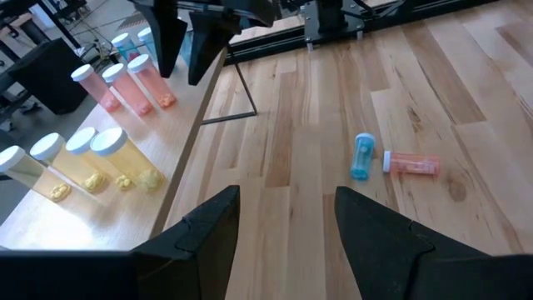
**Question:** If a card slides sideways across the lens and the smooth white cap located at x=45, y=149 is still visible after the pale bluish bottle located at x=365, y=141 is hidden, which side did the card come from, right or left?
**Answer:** right

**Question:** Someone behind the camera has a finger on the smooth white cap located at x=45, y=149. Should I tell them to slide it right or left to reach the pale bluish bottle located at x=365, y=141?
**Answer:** right

